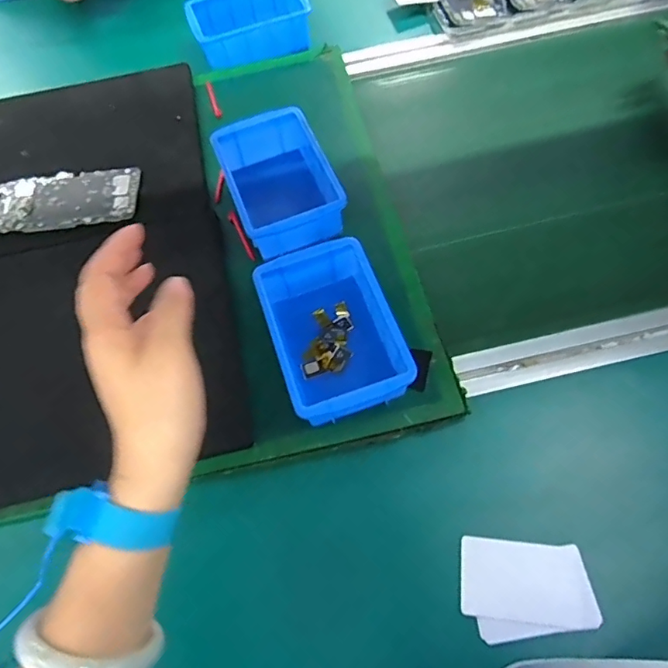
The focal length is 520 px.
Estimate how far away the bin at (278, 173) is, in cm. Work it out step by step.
Opposite edges: (258, 115), (307, 247)
Actual span ≈ 14.5 cm
Span in the image = √((307 - 258)² + (247 - 115)²) = 141 px
Distance from the camera = focal length × actual span / span in the image = 520 × 14.5 / 141 = 53.5 cm
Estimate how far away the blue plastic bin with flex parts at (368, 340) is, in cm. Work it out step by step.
Opposite edges: (304, 249), (363, 410)
Actual span ≈ 14.8 cm
Span in the image = √((363 - 304)² + (410 - 249)²) = 171 px
Distance from the camera = focal length × actual span / span in the image = 520 × 14.8 / 171 = 45.0 cm
